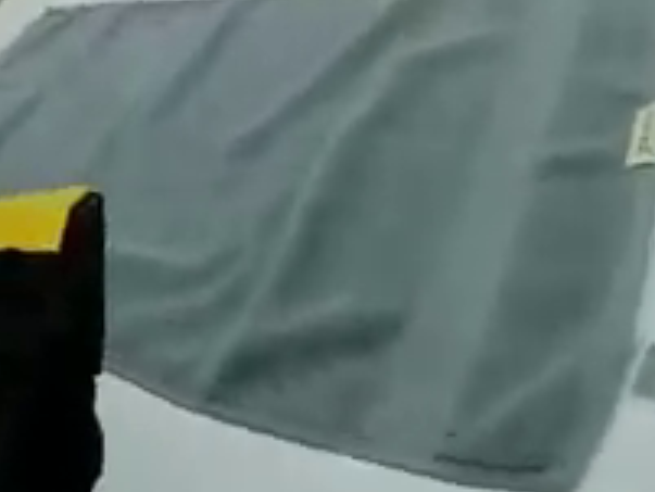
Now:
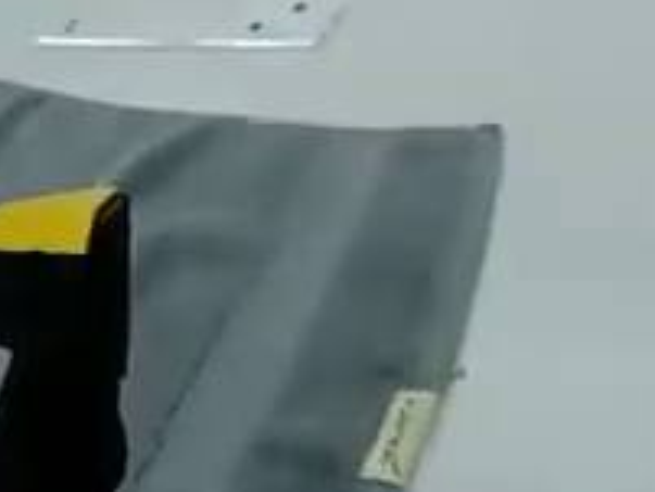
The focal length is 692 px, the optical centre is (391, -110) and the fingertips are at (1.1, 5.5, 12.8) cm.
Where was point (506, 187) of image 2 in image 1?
out of view
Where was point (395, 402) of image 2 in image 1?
[639, 115]
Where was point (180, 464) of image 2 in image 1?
[480, 195]
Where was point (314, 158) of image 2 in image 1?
out of view
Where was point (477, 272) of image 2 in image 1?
out of view
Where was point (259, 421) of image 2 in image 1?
[538, 148]
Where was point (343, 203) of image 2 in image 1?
[563, 11]
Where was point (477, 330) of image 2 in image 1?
out of view
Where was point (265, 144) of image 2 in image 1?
out of view
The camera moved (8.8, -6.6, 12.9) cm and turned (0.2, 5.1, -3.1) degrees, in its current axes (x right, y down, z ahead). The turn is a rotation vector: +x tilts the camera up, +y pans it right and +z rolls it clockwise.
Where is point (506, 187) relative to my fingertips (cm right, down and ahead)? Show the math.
In image 1: out of view, so can't triangulate
Depth by eye ≈ 28.8 cm
Right of the camera ≈ 5.2 cm
Down from the camera ≈ 13.4 cm
From the fingertips = (right, down, depth) − fingertips = (5.2, 13.4, 28.8) − (1.1, 5.5, 12.8) = (4.1, 7.9, 16.0) cm
If I closed now, would that point be between the fingertips? no
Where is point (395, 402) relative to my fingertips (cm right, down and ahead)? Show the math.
In image 1: (639, 115)
Lens distortion: too large to triangulate
Depth by eye ≈ 20.2 cm
Right of the camera ≈ 0.2 cm
Down from the camera ≈ 18.8 cm
From the fingertips = (right, down, depth) − fingertips = (0.2, 18.8, 20.2) − (1.1, 5.5, 12.8) = (-0.9, 13.3, 7.4) cm
If I closed now, would that point be between the fingertips? no
